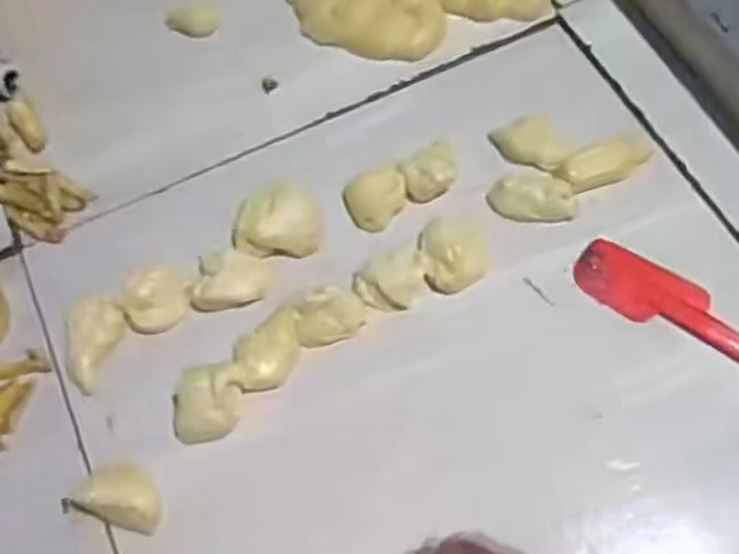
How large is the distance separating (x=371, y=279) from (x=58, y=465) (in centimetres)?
25.2

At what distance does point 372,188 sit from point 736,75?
0.29 meters

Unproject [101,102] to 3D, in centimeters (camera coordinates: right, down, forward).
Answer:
(-28.8, -18.7, 86.0)

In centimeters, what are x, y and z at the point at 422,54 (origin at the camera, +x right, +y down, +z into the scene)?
(4.7, -19.4, 68.8)

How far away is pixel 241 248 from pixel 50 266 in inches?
5.99

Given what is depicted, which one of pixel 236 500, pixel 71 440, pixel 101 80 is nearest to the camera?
pixel 236 500

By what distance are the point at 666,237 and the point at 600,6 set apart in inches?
9.32

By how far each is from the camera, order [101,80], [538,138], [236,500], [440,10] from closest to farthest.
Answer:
1. [236,500]
2. [538,138]
3. [440,10]
4. [101,80]

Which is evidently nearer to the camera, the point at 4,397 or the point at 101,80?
the point at 4,397

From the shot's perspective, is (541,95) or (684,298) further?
(541,95)

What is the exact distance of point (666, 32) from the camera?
0.67 meters

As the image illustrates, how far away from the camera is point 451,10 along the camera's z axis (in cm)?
68.8

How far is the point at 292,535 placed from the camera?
49.0cm

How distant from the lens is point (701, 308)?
1.799 feet

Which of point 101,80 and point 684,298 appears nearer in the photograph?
point 684,298

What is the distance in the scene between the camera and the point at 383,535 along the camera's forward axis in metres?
0.49

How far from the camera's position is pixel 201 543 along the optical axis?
1.625ft

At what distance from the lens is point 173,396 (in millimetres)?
547

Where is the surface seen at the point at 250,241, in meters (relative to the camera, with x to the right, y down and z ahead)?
(-0.089, -0.026, 0.590)

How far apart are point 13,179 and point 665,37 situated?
0.56m

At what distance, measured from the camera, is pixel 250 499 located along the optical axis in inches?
19.52

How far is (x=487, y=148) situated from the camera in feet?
2.12

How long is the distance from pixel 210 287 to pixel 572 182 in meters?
0.28
